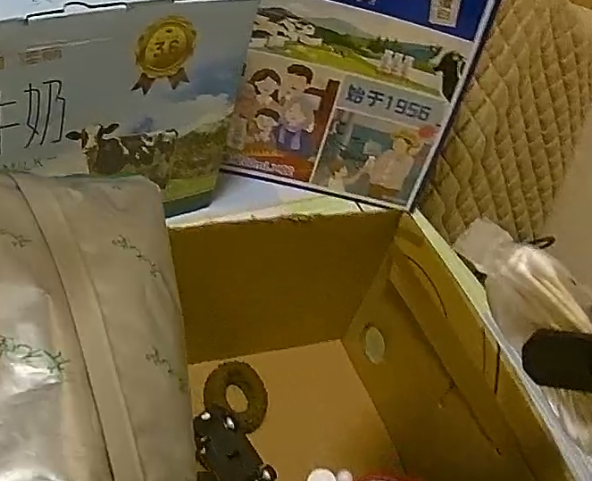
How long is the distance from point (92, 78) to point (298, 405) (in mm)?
250

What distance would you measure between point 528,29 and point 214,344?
56.0 centimetres

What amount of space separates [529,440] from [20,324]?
0.943 ft

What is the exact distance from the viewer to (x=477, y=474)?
35.9cm

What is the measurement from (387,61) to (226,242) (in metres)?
0.25

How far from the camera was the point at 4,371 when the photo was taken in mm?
105

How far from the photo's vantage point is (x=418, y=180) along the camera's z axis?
60.7cm

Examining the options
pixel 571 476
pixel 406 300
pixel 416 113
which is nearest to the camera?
pixel 571 476

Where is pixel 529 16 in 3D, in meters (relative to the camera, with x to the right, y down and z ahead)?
(0.288, -0.265, 0.730)

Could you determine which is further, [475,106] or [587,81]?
[587,81]

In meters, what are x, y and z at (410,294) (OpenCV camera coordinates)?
(0.071, 0.031, 0.406)

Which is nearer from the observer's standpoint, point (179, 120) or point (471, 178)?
point (179, 120)

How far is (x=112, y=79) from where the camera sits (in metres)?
0.41

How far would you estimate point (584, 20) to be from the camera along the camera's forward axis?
2.679 ft

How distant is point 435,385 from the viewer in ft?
1.29

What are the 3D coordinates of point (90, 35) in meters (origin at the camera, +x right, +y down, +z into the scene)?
(-0.117, -0.126, 0.374)

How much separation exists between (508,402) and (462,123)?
18.57 inches

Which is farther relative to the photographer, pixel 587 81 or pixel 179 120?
pixel 587 81

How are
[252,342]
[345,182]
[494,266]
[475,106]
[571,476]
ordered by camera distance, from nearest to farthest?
[494,266] → [571,476] → [252,342] → [345,182] → [475,106]

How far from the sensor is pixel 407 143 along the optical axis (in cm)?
58.3

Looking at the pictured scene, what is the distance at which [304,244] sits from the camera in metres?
0.39

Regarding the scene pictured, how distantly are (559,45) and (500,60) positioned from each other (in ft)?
0.43

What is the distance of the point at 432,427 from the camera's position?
399mm
